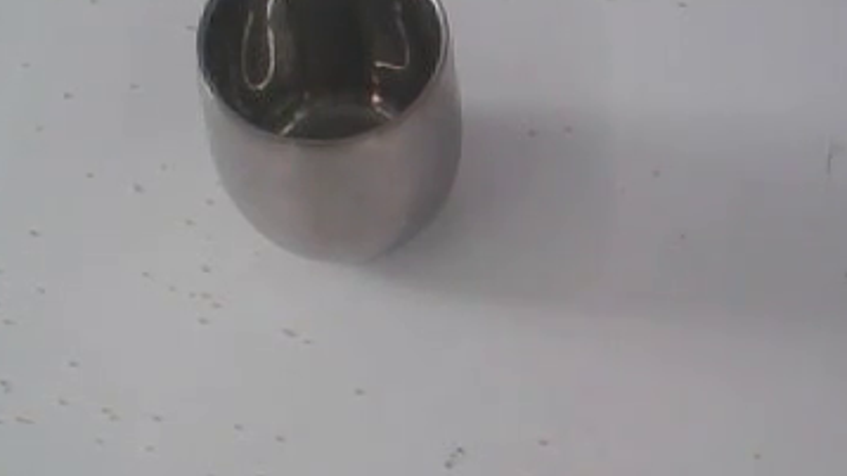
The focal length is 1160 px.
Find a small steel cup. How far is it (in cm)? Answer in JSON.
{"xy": [327, 74], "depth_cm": 36.0}
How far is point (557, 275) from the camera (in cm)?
36.8
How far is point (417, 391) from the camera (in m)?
0.353
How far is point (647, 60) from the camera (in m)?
0.400
